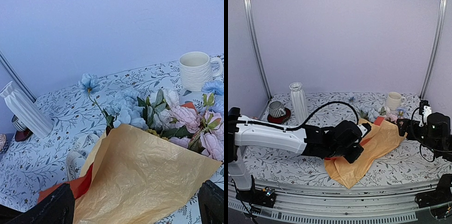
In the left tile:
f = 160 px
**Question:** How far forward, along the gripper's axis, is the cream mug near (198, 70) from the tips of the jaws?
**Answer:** 33 centimeters.

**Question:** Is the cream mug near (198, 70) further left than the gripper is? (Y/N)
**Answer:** N

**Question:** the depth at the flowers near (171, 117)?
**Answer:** The flowers near (171, 117) sits about 33 centimeters away.

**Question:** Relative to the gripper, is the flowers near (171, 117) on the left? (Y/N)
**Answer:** N

